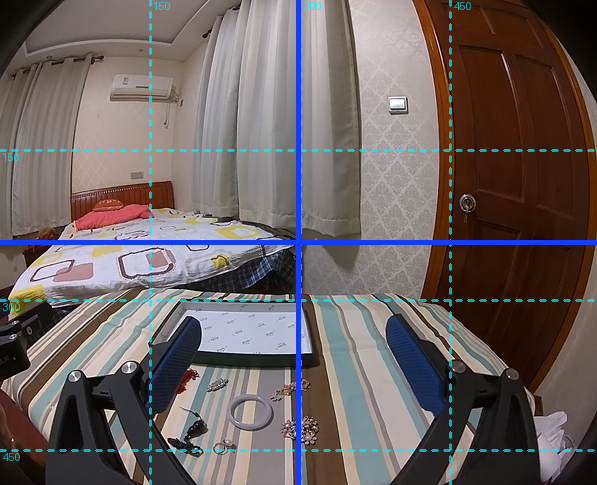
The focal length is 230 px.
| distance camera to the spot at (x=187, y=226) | 142.2 centimetres. |
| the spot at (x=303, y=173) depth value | 109.8 centimetres. |
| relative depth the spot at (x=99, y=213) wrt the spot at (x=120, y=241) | 61.1 centimetres. |
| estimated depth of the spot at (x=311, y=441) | 23.9 centimetres. |
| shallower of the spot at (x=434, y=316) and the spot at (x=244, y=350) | The spot at (x=244, y=350). |
